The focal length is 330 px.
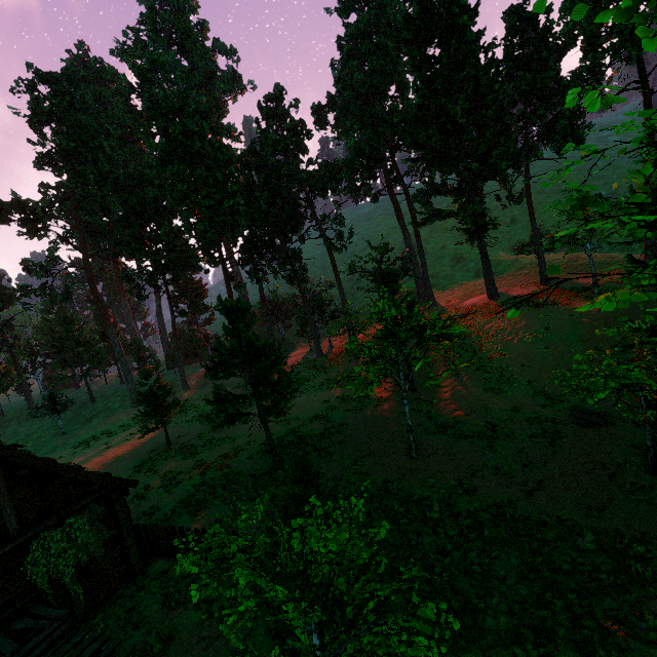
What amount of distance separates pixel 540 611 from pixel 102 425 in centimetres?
3875

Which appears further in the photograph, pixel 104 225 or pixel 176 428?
pixel 104 225

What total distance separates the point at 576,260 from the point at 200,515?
41.3 metres

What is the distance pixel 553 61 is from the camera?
27.7 metres

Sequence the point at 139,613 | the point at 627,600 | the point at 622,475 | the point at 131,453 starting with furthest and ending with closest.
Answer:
the point at 131,453, the point at 622,475, the point at 139,613, the point at 627,600

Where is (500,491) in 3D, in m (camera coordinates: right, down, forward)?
(6.67, 6.32, 12.75)

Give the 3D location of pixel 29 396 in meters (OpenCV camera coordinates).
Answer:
(-40.28, 9.19, 44.22)

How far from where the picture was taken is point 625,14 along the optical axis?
3.96 metres

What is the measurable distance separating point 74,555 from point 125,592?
2223 mm

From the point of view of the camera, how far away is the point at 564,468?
13.2 meters

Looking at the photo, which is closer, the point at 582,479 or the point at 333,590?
the point at 333,590

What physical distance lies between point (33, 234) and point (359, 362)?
36.2 meters

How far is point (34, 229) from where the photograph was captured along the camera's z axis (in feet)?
111

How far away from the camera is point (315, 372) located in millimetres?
32750

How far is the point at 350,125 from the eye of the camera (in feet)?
112

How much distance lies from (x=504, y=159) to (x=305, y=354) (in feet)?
96.3

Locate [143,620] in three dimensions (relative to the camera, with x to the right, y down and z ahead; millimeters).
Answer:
(-5804, 9148, 10289)

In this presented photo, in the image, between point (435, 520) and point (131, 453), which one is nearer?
point (435, 520)

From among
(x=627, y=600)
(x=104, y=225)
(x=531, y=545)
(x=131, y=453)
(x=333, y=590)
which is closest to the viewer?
(x=333, y=590)

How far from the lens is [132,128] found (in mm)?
48500

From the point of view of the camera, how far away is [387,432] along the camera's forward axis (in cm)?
1811

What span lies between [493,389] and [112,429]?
34.2 meters

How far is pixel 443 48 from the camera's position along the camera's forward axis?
29.1m
